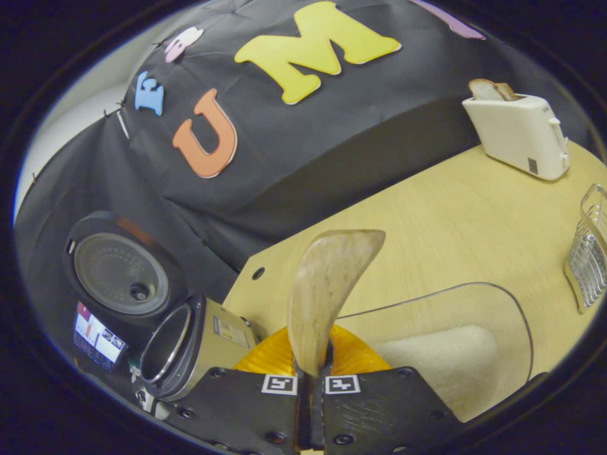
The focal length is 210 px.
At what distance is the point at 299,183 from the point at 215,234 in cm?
53.5

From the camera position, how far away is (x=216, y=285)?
3.293 ft

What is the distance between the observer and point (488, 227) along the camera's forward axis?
0.228 metres

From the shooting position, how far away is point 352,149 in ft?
1.658

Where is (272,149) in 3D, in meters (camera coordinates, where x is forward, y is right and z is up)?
(0.576, -0.091, 0.264)

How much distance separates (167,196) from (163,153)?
0.816ft

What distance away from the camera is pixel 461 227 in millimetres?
270

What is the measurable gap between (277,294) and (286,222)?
340 millimetres

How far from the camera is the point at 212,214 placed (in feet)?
2.734

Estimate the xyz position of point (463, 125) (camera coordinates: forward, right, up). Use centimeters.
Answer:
(35.2, 39.9, 31.4)

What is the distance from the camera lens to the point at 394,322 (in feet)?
0.743

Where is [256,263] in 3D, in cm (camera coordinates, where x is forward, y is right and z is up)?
(71.1, -16.6, -13.9)

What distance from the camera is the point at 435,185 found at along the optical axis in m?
0.400

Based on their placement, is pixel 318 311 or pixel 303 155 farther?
pixel 303 155

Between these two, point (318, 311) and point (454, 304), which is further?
point (454, 304)

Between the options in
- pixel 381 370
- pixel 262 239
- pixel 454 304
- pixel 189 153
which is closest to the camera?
pixel 381 370

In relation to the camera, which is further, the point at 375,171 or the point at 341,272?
the point at 375,171

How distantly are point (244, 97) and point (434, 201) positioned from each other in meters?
0.592

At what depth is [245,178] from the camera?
67.0 cm

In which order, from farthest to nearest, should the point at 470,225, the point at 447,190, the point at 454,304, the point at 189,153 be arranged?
the point at 189,153, the point at 447,190, the point at 470,225, the point at 454,304

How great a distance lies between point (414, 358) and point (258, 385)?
0.175 metres

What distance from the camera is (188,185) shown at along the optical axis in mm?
776

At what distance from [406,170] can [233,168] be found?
0.542 m
